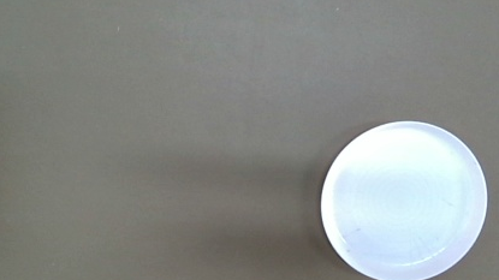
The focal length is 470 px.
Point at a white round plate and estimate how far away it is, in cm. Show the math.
Position in the image: (403, 190)
Edges: (321, 201), (486, 201)
Size in the image = 486 - 321 = 165 px
Real size: about 18.3 cm
Distance from the camera = focal length * real size / size in the image = 470 * 18.3 / 165 = 52.1 cm
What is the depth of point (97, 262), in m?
0.55
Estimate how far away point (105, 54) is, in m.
0.51
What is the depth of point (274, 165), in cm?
52.7
